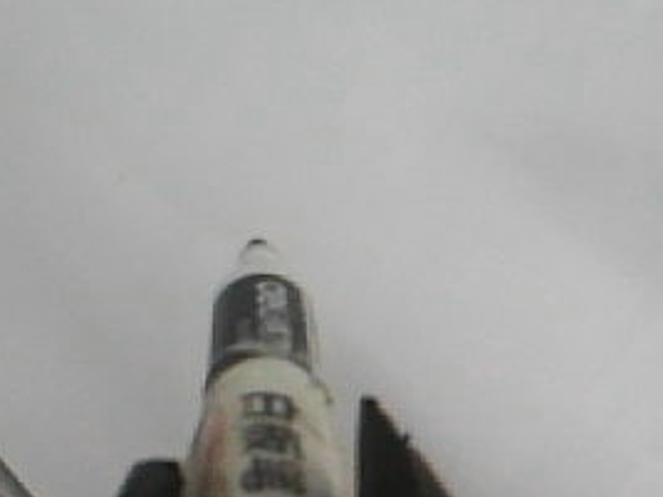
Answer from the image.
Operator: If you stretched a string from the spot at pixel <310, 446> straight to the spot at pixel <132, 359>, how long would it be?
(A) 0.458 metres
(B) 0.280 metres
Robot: (B) 0.280 metres
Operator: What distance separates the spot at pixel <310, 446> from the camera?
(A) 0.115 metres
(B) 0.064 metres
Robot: (A) 0.115 metres
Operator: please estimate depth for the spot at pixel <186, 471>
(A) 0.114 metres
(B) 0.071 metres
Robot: (A) 0.114 metres
